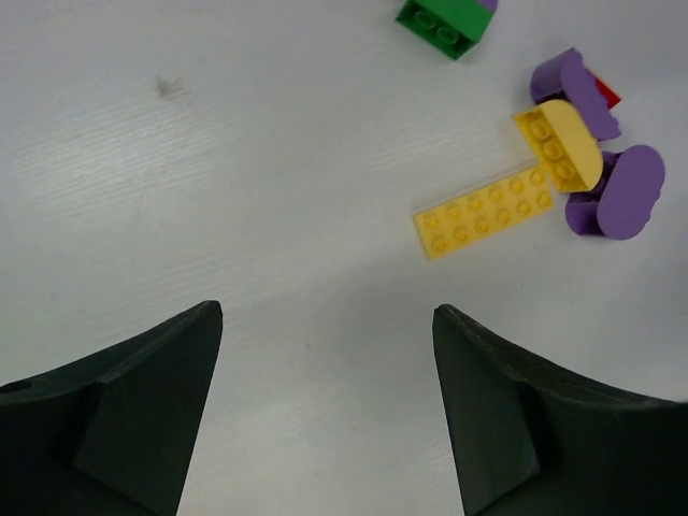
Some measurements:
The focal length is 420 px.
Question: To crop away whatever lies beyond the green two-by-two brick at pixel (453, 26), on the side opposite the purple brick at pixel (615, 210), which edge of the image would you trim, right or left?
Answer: left

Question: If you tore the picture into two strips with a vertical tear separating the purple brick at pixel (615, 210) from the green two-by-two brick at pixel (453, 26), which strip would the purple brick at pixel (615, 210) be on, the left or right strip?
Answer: right

